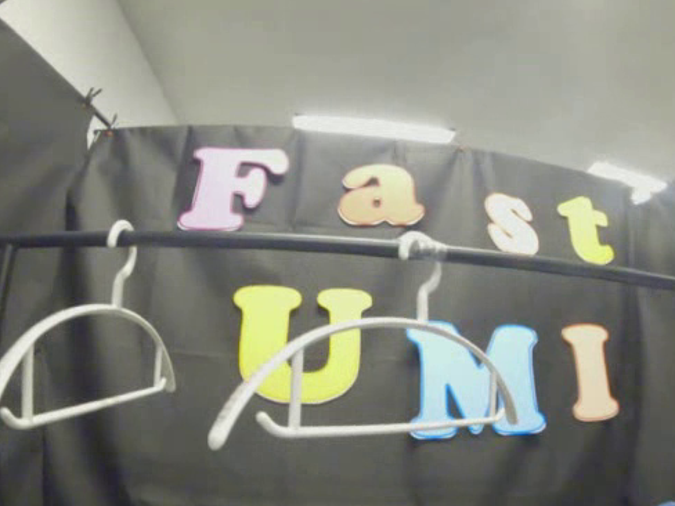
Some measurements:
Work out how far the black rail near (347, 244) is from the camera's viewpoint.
approximately 40.8 cm
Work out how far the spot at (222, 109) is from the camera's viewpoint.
approximately 282.9 cm
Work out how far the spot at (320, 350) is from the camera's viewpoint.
approximately 98.6 cm
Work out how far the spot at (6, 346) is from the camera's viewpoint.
approximately 76.0 cm
